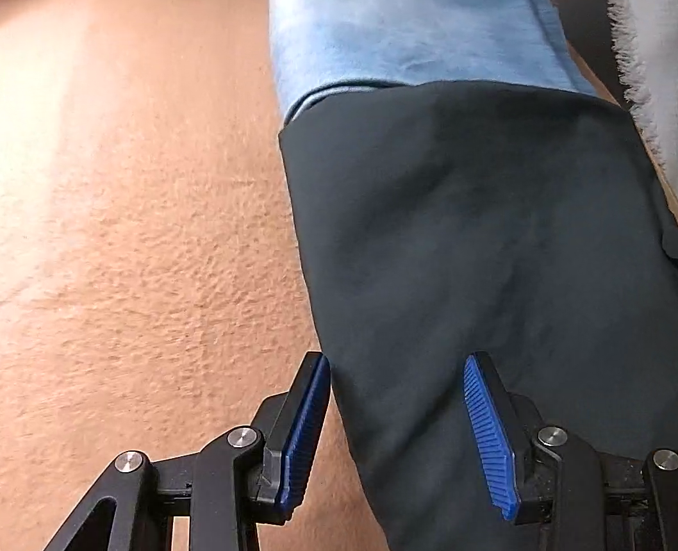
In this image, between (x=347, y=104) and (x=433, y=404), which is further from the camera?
(x=347, y=104)

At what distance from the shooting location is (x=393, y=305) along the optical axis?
142 mm

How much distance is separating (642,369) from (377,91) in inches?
7.34

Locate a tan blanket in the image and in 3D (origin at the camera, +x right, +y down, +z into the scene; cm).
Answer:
(85, 232), at (-10.7, -1.6, 13.9)

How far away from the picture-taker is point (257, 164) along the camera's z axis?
0.592 feet

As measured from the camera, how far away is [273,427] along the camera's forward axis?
86 mm

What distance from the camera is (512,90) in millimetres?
171

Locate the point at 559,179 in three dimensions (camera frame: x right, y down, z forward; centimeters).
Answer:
(11.5, -5.0, 17.9)

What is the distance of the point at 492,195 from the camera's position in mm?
164

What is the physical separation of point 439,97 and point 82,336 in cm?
18.1

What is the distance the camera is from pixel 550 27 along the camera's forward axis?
0.851ft

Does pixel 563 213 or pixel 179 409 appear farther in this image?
pixel 563 213

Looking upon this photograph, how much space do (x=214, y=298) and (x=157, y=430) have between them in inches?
2.16

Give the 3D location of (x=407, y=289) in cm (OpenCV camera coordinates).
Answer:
(2.5, 0.5, 14.4)

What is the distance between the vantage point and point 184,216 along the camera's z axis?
15.6 centimetres

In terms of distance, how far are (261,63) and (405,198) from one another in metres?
0.134

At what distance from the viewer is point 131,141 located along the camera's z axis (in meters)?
0.166

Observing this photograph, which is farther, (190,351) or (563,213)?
(563,213)
